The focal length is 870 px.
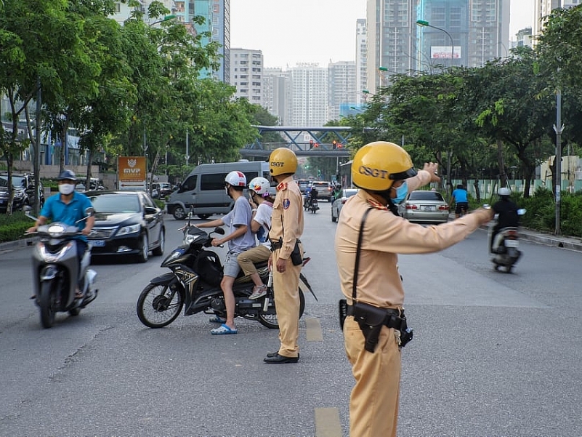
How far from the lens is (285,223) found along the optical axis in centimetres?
704

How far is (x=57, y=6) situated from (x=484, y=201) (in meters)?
26.8

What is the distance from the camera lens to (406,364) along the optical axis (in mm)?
7250

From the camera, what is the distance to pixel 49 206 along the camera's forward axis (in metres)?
9.67

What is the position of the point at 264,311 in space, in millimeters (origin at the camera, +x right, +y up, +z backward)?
(-273, -945, -8789)

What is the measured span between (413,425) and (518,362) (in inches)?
91.9

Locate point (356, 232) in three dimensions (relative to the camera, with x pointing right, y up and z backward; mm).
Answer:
(291, -61, -3852)

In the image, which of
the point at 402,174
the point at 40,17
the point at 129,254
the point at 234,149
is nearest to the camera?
the point at 402,174

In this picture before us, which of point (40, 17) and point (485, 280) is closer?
point (485, 280)

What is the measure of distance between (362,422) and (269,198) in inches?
199

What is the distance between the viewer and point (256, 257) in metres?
8.65

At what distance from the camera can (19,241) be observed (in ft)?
73.5

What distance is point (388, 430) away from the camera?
152 inches

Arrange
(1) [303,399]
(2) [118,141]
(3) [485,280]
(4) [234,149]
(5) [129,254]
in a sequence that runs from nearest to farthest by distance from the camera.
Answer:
(1) [303,399] → (3) [485,280] → (5) [129,254] → (2) [118,141] → (4) [234,149]

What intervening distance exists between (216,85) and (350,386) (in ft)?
162

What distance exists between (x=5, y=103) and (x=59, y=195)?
52.8m

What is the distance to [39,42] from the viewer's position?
69.2 ft

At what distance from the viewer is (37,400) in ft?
19.8

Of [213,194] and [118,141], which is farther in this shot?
[118,141]

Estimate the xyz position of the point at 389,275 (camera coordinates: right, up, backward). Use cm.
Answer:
(45, -26, -394)

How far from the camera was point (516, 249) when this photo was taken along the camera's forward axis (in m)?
15.5

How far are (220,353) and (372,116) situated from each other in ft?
164

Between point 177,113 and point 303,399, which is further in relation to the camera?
point 177,113
